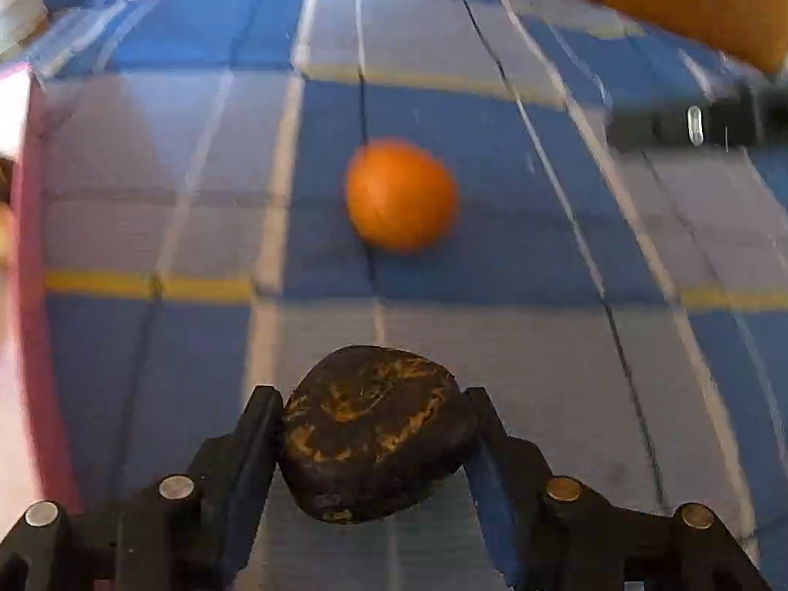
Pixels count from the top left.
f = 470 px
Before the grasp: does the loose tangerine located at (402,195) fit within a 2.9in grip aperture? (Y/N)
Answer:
Y
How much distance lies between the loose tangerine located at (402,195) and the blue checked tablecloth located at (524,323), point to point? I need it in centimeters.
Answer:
6.5
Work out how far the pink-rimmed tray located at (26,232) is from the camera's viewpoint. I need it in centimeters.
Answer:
13.9
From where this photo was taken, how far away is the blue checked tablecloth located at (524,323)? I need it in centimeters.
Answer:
16.6
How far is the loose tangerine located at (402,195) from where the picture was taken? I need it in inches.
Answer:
6.1
